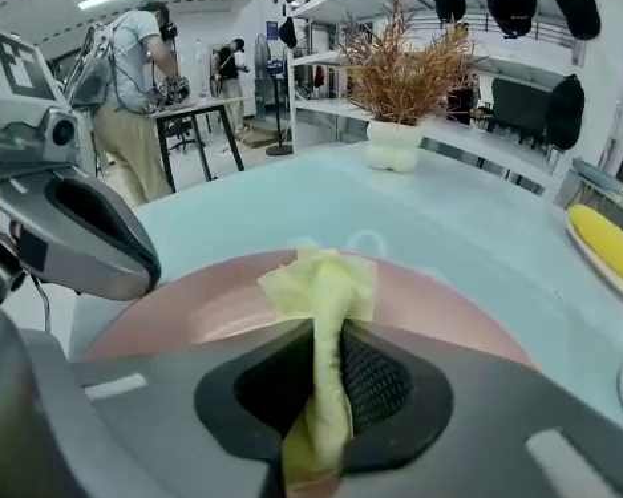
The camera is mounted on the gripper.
Q: What's the range from the camera to the plate at column 183, row 312? No need to be exact.
A: ~114 mm
Q: The spot at column 161, row 202 vs the spot at column 253, row 171: is the first one nearer the camera? Reply YES or NO.
A: YES
Q: Say the depth of the spot at column 307, row 296. No need to be exact.
A: ~118 mm
Q: Tell me whether the spot at column 496, row 218 is closer to the camera than the spot at column 213, row 190. Reply YES or NO.
A: YES
Q: how far away is the spot at column 173, row 108 from the camera in this shot
No need to be exact.
A: ~927 mm
Q: Looking at this photo, what's the depth of the spot at column 342, row 169? No need to be exact.
A: ~319 mm
Q: distance from the spot at column 342, row 169 to the plate at column 183, row 312? No need to be exact.
A: ~299 mm
